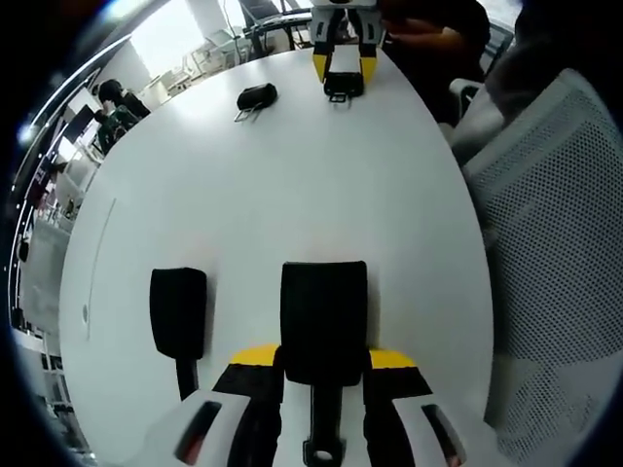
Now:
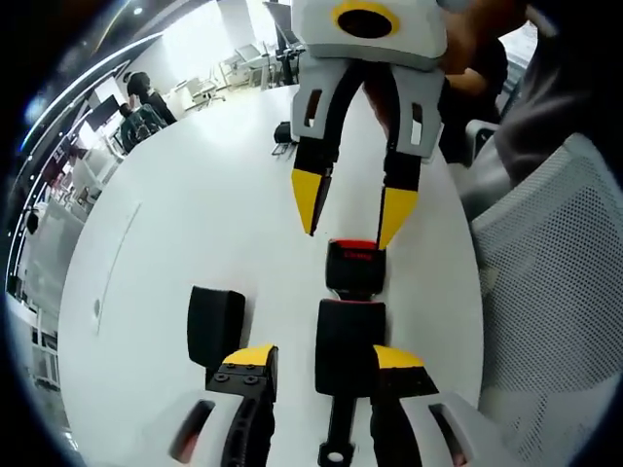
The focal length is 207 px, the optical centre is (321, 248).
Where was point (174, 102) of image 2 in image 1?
[149, 98]
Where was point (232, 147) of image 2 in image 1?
[199, 123]
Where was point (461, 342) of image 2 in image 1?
[467, 312]
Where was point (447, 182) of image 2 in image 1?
[432, 129]
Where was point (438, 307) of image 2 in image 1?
[435, 269]
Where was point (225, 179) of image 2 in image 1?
[190, 155]
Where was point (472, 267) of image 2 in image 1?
[472, 219]
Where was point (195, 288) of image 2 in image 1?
[154, 271]
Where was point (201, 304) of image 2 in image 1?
[161, 287]
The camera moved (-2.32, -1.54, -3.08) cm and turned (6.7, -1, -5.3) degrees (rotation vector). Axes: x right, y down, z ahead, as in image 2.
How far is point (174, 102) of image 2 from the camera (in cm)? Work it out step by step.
Match in image 1: (149, 98)
Lens distortion: too large to triangulate
Estimated depth ~ 214.3 cm
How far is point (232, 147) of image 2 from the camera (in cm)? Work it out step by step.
Match in image 1: (199, 123)
Lens distortion: too large to triangulate
Estimated depth ~ 31.6 cm
